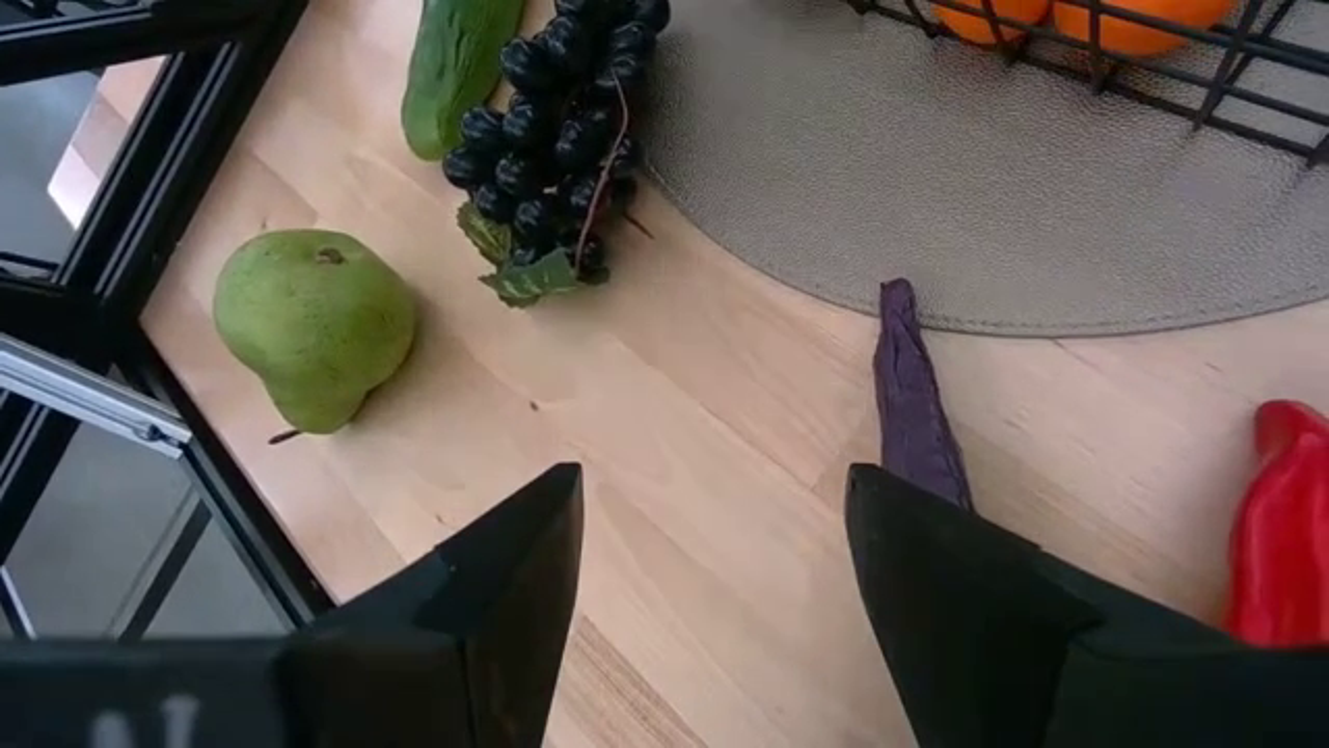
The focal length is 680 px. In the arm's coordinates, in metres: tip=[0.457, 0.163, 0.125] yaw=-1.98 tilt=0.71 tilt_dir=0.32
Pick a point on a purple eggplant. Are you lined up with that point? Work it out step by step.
Purple eggplant: pixel (910, 406)
Going straight down, the gripper lands at: (892, 482)
Gap right in the picture: about 0.011 m
Gap up in the picture: about 0.023 m
Picture right, in the arm's axes = (cos(yaw), sin(yaw)) = (cos(-1.98), sin(-1.98)) = (-0.398, -0.917)
Picture up, in the arm's axes = (-sin(yaw), cos(yaw)) = (0.917, -0.398)
Move = gap right * picture right + gap up * picture up = 0.011 * (-0.398, -0.917) + 0.023 * (0.917, -0.398) = (0.017, -0.019) m
Target = tip + move = (0.457, 0.163) + (0.017, -0.019) = (0.474, 0.144) m
Length of the move = sqrt(0.017^2 + (-0.019)^2) = 0.025 m
Lined up (within 0.02 m)? 0.025 >= 0.02, so no
